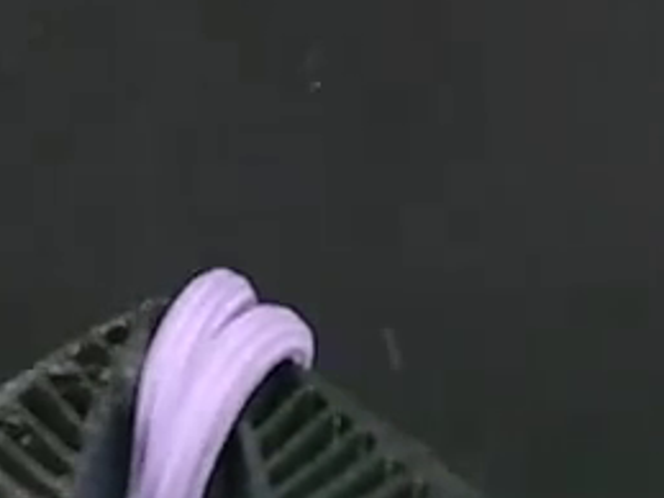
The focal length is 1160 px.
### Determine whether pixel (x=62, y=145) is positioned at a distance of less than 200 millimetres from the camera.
no

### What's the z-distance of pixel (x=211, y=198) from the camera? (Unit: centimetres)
Roughly 30.7 centimetres from the viewpoint.

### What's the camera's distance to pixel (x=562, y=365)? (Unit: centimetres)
The camera is 34.1 centimetres from pixel (x=562, y=365).

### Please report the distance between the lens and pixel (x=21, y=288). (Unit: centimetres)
Roughly 28.6 centimetres from the viewpoint.

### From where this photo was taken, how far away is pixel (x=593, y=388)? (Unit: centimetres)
Depth: 34.5 centimetres.

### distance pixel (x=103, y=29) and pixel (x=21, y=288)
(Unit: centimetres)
approx 7.2 centimetres

